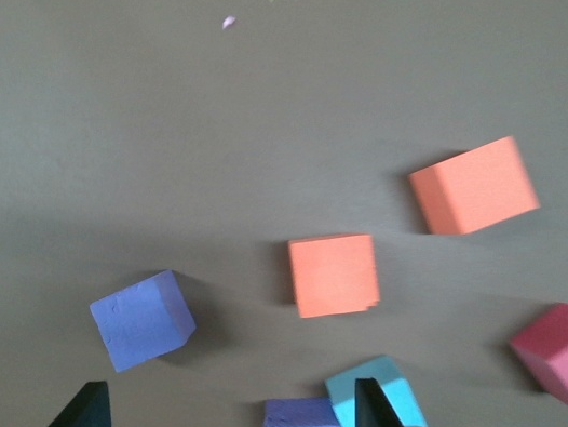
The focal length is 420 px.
If the orange block at <477, 188> is dragged toward the light blue block at <381, 369>, which side of the orange block at <477, 188> leads, left or right?
Left.

If this photo were cut into a left photo and a right photo, which one, right or left, would the light blue block at <381, 369> mostly fit into?
Right.

If the purple block at <144, 320> tows the pale purple-pink block at <558, 347> behind it, which way is the pair heading in the image, right or left?
Left.

